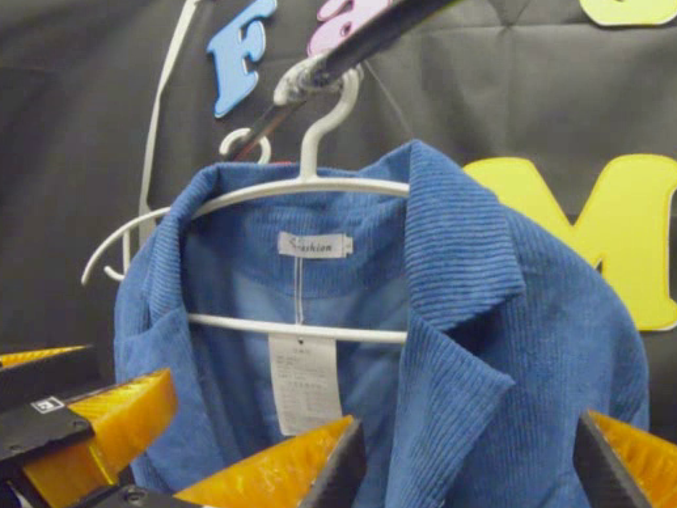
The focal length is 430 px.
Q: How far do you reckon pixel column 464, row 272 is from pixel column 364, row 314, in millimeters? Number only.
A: 87
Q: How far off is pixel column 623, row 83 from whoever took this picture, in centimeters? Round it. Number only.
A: 50
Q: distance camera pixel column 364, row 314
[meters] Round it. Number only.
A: 0.26
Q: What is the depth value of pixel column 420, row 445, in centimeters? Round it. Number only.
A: 18
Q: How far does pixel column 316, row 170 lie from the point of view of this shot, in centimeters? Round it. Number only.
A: 25
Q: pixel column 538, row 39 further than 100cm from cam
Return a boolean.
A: false
